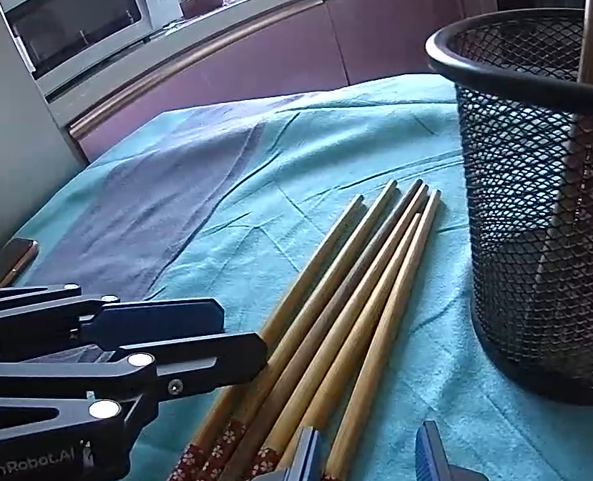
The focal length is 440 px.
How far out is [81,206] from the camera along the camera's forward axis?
370 mm

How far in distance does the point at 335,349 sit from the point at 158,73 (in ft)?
2.231

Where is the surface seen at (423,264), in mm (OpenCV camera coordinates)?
(51, 9, 172)

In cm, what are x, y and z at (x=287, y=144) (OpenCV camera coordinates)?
(-0.7, -6.5, 29.2)

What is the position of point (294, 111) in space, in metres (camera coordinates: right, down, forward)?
(-0.004, -0.094, 0.312)

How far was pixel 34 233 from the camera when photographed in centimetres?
37.9

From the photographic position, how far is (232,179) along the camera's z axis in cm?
28.7

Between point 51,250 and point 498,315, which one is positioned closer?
point 498,315

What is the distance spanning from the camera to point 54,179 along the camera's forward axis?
1.630 feet

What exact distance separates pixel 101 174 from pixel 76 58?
0.520 meters

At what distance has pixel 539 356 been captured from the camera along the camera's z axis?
10.7 centimetres

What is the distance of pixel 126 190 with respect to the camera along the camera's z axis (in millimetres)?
346

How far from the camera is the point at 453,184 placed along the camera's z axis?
20.9 centimetres

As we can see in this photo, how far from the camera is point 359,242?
7.48 inches

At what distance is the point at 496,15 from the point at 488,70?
6.1 cm

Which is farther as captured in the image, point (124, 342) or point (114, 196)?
point (114, 196)

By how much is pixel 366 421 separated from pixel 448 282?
64 mm

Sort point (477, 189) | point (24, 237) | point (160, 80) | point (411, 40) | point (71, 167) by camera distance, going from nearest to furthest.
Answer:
1. point (477, 189)
2. point (24, 237)
3. point (71, 167)
4. point (160, 80)
5. point (411, 40)

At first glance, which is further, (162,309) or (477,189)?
(162,309)

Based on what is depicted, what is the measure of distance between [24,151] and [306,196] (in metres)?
0.415

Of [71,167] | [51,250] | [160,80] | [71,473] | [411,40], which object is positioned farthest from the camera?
[411,40]

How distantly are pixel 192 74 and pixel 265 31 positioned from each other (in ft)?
0.725

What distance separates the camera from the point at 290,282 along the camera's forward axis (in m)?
0.191
